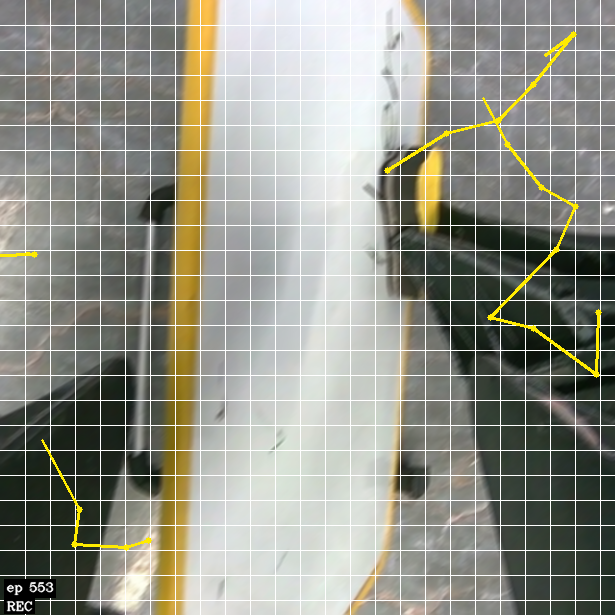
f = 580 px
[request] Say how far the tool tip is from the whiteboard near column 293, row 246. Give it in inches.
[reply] 2.0 inches
